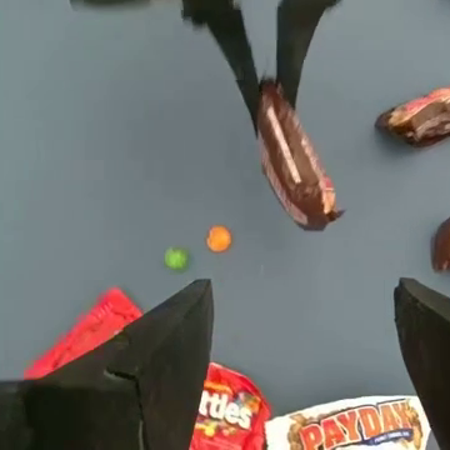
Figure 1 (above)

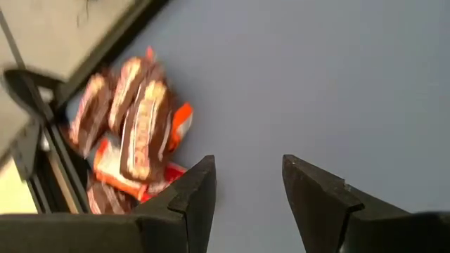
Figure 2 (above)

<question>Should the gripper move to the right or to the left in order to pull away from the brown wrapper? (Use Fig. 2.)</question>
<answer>Right.</answer>
